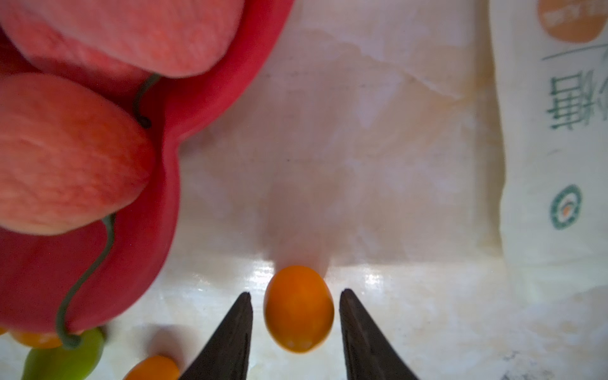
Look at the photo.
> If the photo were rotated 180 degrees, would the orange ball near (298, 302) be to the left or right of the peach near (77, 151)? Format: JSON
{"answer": "left"}
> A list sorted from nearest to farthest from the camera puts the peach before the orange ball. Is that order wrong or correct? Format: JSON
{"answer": "correct"}
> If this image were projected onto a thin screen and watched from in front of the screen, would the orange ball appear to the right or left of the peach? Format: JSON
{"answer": "right"}
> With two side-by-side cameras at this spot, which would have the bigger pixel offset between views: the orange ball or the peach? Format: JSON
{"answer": "the peach"}
